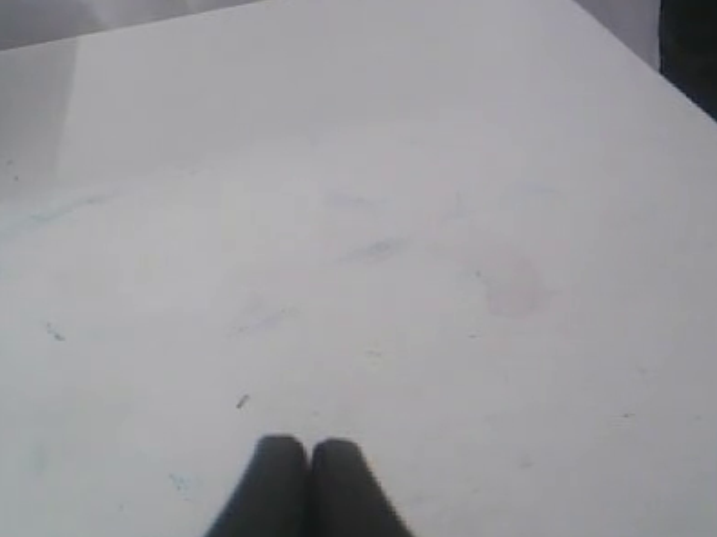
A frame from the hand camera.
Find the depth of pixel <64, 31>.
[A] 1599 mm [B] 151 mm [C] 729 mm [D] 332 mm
C
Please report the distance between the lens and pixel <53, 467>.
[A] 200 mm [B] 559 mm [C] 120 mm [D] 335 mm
D
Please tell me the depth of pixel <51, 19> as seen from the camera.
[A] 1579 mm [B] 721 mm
B
